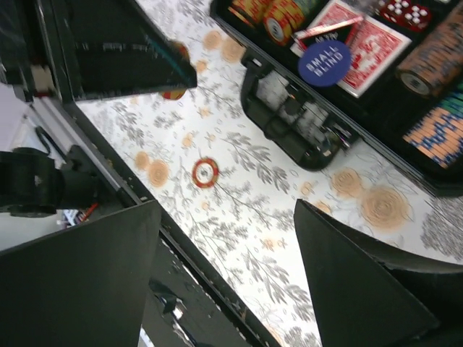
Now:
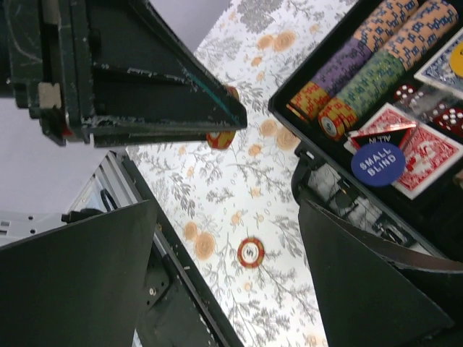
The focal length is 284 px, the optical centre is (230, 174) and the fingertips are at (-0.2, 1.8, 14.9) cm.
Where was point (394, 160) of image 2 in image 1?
[341, 58]
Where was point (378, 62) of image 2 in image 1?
out of view
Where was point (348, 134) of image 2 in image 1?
[294, 35]
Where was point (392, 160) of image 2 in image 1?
[339, 58]
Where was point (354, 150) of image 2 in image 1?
[302, 53]
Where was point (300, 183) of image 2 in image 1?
[249, 95]
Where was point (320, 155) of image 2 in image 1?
[267, 60]
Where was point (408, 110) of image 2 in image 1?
[355, 3]
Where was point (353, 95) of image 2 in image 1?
out of view
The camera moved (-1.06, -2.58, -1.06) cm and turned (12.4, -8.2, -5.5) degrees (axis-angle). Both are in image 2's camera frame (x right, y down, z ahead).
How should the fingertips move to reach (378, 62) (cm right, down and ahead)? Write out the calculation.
Match in image 1: out of view, so can't triangulate
Depth ≈ 30.5 cm
Right of the camera ≈ 16.1 cm
Down from the camera ≈ -12.2 cm
Offset = (right, down, depth) - fingertips = (16.1, -12.2, 30.5) - (-0.2, 1.8, 14.9) = (16.3, -14.0, 15.6) cm
Would the fingertips close on that exact spot? no
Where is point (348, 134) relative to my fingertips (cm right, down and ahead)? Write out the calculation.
Match in image 1: (294, 35)
Lens distortion: small
Without the rotation = (294, 35) rotated by (-12.4, 8.2, 5.5) degrees = (342, 109)
Shift in y = 109 - 134 = -25 px
Pixels from centre = 109 - 174 = -65 px
Depth = (focal length * move down - pixels from centre * move ahead) / shift = (284 * (-2.58) - (-65) * (-1.06)) / (-25) = (-732.72 - 68.9) / (-25) = -801.62 / (-25) = 32.1 cm
Right of the camera = (x - centre x) * depth / focal length = (348 - 230) * 32.1 / 284 = 13.3 cm
Down from the camera = (y - centre y) * depth / focal length = (134 - 174) * 32.1 / 284 = -4.5 cm
Offset = (right, down, depth) - fingertips = (13.3, -4.5, 32.1) - (-0.2, 1.8, 14.9) = (13.5, -6.3, 17.2) cm
Would the fingertips close on that exact spot? no
